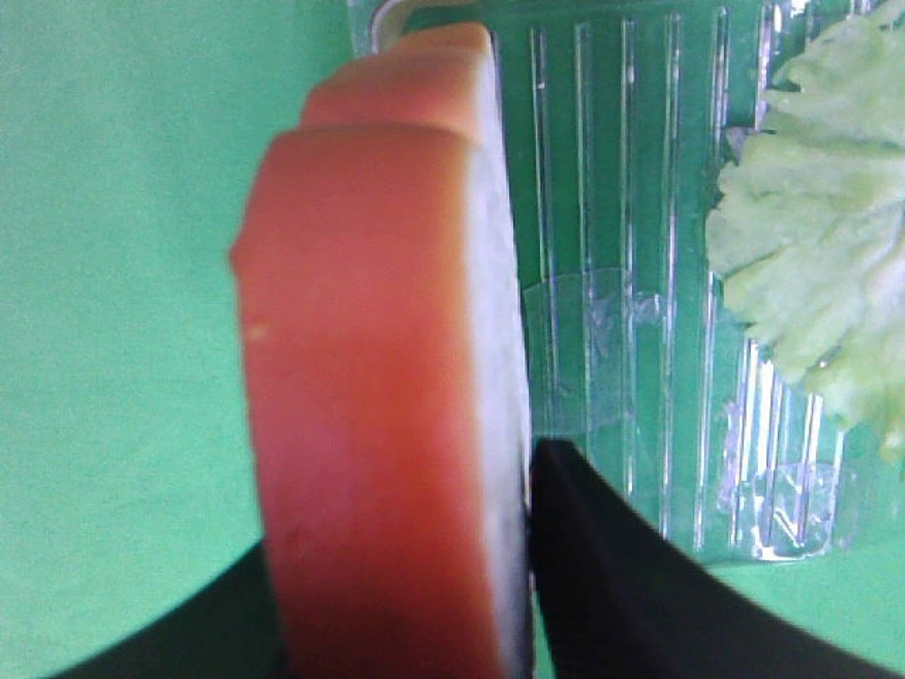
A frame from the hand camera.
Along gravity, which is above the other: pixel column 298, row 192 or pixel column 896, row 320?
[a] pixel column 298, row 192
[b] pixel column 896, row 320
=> a
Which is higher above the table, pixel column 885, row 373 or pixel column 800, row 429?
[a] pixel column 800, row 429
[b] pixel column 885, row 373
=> b
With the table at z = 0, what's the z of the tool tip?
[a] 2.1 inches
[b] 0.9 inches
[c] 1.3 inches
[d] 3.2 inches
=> d
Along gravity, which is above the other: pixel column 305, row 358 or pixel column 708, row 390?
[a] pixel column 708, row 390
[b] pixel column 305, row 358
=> b
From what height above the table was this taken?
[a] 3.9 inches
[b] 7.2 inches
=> b
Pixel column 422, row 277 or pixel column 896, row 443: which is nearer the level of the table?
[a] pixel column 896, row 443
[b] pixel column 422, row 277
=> a
